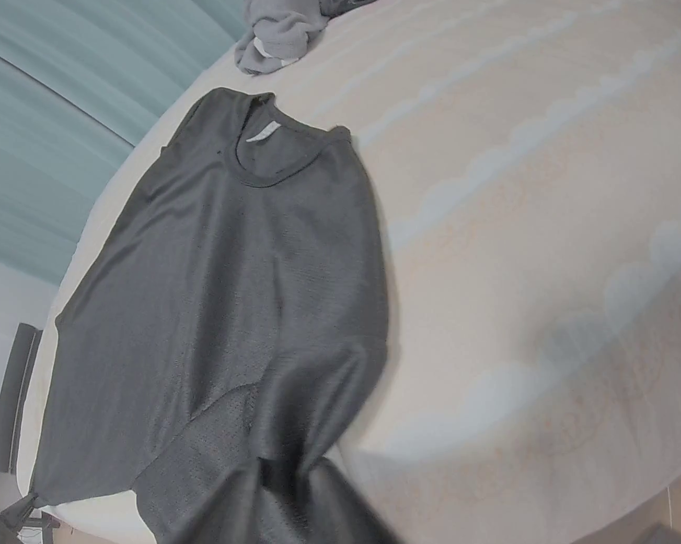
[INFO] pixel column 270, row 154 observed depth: 21 cm
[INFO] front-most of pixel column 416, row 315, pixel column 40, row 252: pixel column 416, row 315
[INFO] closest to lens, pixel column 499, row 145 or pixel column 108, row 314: pixel column 499, row 145
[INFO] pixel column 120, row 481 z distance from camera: 11 cm
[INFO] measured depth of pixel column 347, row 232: 13 cm
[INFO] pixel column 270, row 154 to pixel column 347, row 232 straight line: 12 cm
